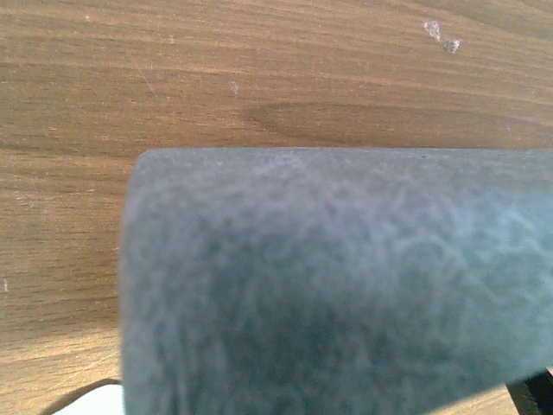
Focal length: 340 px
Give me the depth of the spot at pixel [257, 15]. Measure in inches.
I'd estimate 3.8 in.
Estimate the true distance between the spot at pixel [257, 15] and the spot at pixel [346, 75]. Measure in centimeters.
I get 3.3 cm.
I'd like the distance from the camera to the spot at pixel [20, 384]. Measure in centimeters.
Maybe 9.2 cm.
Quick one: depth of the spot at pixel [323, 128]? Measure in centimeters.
11.0 cm, roughly.
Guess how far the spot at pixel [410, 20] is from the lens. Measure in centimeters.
Somewhere near 11.5 cm.
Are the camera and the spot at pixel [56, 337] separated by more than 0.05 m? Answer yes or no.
yes
